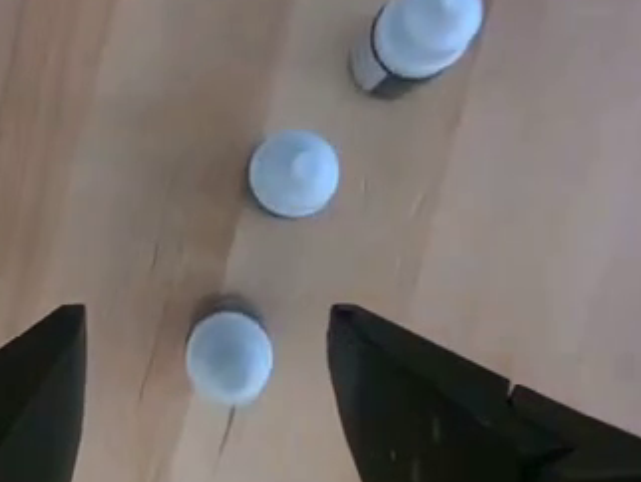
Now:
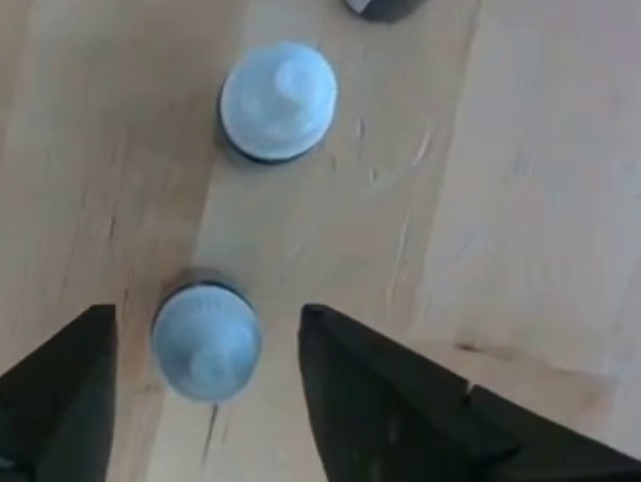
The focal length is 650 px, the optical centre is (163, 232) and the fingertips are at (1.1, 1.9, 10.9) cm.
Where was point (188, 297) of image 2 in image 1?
[215, 321]
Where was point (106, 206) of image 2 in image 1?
[150, 241]
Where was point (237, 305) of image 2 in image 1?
[255, 330]
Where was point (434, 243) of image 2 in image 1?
[422, 285]
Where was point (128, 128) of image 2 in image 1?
[172, 178]
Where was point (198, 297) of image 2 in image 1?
[223, 322]
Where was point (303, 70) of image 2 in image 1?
[313, 161]
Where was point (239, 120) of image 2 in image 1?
[263, 185]
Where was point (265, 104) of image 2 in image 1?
[284, 179]
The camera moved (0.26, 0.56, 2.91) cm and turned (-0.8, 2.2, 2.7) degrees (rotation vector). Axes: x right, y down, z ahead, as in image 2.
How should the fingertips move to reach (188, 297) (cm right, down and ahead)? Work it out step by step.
In image 1: (215, 321)
Lens distortion: small
With the camera's turn undone = (215, 321) rotated by (0.8, -2.2, -2.7) degrees = (194, 310)
Parallax in y = 310 - 297 = 13 px
Pixels from centre = 310 - 232 = 78 px
Depth = (focal length · move down - pixels from centre · move ahead) / parallax = (650 · 0.56 - 78 · 2.91) / 13 = (364 - 226.98) / 13 = 137.02 / 13 = 10.5 cm
Right of the camera = (x - centre x) · depth / focal length = (188 - 163) · 10.5 / 650 = 0.4 cm
Down from the camera = (y - centre y) · depth / focal length = (297 - 232) · 10.5 / 650 = 1.1 cm
Offset = (right, down, depth) - fingertips = (0.4, 1.1, 10.5) - (1.1, 1.9, 10.9) = (-0.7, -0.8, -0.4) cm
If I closed now, would that point be between the fingertips? yes
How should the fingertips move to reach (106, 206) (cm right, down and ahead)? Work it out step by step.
In image 1: (150, 241)
Lens distortion: small
With the camera's turn undone = (150, 241) rotated by (0.8, -2.2, -2.7) degrees = (125, 233)
Parallax in y = 233 - 206 = 27 px
Pixels from centre = 233 - 232 = 1 px
Depth = (focal length · move down - pixels from centre · move ahead) / parallax = (650 · 0.56 - 1 · 2.91) / 27 = (364 - 2.91) / 27 = 361.09 / 27 = 13.4 cm
Right of the camera = (x - centre x) · depth / focal length = (106 - 163) · 13.4 / 650 = -1.2 cm
Down from the camera = (y - centre y) · depth / focal length = (206 - 232) · 13.4 / 650 = -0.5 cm
Offset = (right, down, depth) - fingertips = (-1.2, -0.5, 13.4) - (1.1, 1.9, 10.9) = (-2.3, -2.4, 2.5) cm
If I closed now, would that point be between the fingertips? no
